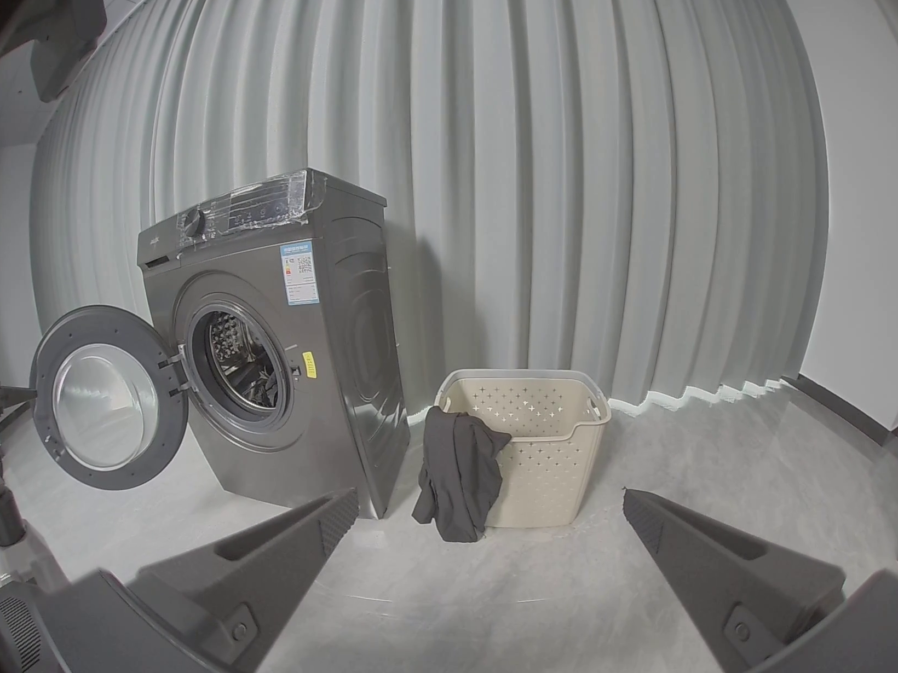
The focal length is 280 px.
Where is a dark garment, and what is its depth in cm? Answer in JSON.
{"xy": [460, 480], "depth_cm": 56.4}
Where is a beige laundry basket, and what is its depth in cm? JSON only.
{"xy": [555, 416], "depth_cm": 81.9}
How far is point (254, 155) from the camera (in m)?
0.786
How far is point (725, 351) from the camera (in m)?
1.121
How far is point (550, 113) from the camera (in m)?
0.800
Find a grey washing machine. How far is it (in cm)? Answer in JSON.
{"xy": [266, 284], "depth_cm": 45.6}
